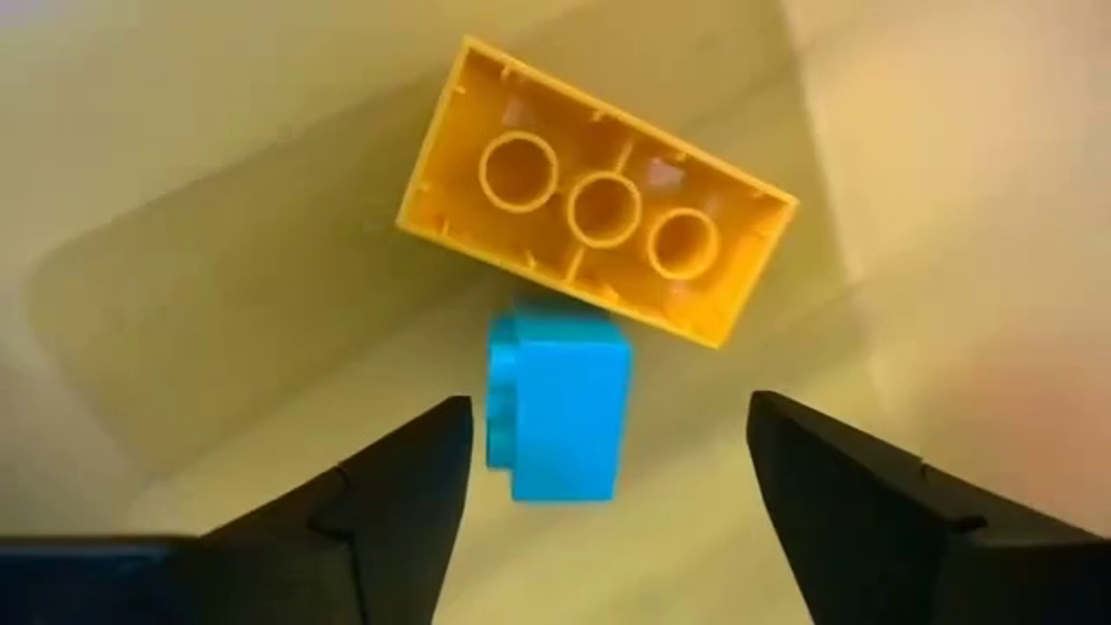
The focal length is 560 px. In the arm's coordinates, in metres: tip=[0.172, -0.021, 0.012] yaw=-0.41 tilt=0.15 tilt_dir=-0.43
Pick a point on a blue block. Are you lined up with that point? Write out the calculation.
Blue block: pixel (561, 349)
Where the gripper would land: (612, 416)
Offset right in the image ≈ -0.011 m
Offset up in the image ≈ 0.018 m
Image right, in the arm's axes = (cos(yaw), sin(yaw)) = (cos(-0.41), sin(-0.41)) = (0.917, -0.399)
Image up, in the arm's axes = (-sin(yaw), cos(yaw)) = (0.399, 0.917)
Move = offset right * image right + offset up * image up = -0.011 * (0.917, -0.399) + 0.018 * (0.399, 0.917) = (-0.003, 0.021) m
New position = tip + move = (0.172, -0.021) + (-0.003, 0.021) = (0.169, 0.000) m
Distance to move = sqrt((-0.003)^2 + 0.021^2) = 0.021 m
Lined up (within 0.02 m)? 0.021 >= 0.02, so no
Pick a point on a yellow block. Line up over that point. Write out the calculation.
Yellow block: pixel (558, 190)
Where the gripper would land: (612, 416)
Offset right in the image ≈ -0.010 m
Offset up in the image ≈ 0.043 m
Image right, in the arm's axes = (cos(yaw), sin(yaw)) = (cos(-0.41), sin(-0.41)) = (0.917, -0.399)
Image up, in the arm's axes = (-sin(yaw), cos(yaw)) = (0.399, 0.917)
Move = offset right * image right + offset up * image up = -0.010 * (0.917, -0.399) + 0.043 * (0.399, 0.917) = (0.008, 0.043) m
New position = tip + move = (0.172, -0.021) + (0.008, 0.043) = (0.180, 0.022) m
Distance to move = sqrt(0.008^2 + 0.043^2) = 0.044 m
Already lined up (within 0.02 m)? 0.044 >= 0.02, so no
